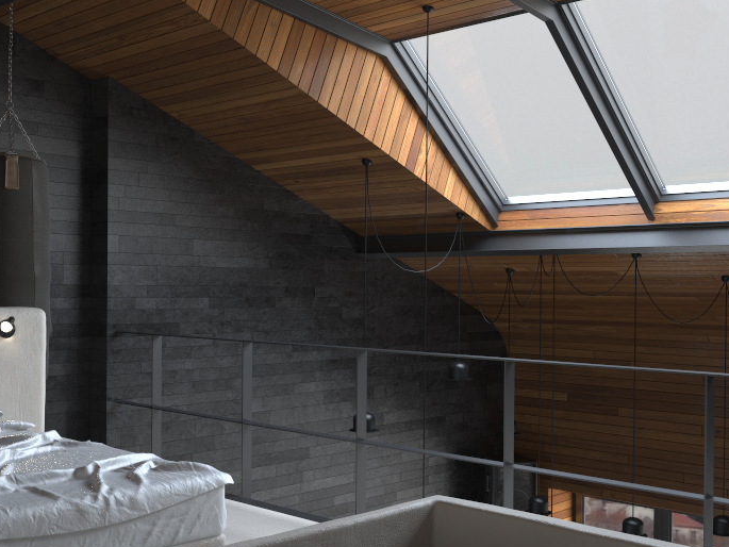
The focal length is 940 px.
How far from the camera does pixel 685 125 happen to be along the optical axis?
5.83 m

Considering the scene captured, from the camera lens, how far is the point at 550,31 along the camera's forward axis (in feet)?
18.0

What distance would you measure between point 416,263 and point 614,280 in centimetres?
182

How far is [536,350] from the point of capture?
9451 mm

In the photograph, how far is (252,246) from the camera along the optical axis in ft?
24.0

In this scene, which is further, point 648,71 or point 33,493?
point 648,71

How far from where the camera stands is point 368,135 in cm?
625

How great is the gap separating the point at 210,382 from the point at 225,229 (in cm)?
115

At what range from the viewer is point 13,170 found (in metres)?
5.27

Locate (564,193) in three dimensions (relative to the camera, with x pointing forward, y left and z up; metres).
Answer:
(6.87, -1.46, 0.59)

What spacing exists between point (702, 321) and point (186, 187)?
4361 mm

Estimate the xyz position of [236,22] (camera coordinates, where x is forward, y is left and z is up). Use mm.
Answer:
(5470, 732, 1437)

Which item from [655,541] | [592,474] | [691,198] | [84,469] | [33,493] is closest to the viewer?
[655,541]

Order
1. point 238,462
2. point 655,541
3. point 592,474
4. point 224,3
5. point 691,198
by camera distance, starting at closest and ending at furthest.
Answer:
point 655,541, point 224,3, point 691,198, point 238,462, point 592,474

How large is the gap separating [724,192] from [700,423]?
298 centimetres

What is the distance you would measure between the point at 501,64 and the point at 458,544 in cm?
408

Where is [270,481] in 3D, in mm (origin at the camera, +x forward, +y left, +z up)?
(7430, 738, -1642)

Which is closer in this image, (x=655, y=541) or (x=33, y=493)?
(x=655, y=541)

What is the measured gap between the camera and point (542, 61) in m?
5.99

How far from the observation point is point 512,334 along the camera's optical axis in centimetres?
953

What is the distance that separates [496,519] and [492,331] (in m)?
6.92

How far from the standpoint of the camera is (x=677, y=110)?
5775 millimetres

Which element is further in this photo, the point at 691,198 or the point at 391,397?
the point at 391,397
